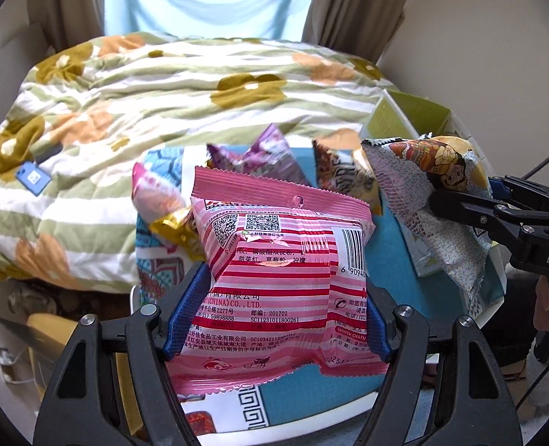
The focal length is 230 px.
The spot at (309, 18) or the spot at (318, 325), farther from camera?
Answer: the spot at (309, 18)
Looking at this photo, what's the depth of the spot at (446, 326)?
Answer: 0.065 meters
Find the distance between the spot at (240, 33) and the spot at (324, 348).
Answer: 1.479 meters
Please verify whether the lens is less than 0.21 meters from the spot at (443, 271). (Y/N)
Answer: N
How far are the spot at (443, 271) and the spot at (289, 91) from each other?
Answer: 0.707 meters
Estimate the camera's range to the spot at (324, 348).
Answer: 0.090 meters
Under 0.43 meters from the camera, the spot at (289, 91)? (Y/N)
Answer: N
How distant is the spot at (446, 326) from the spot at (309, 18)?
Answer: 1.455 meters
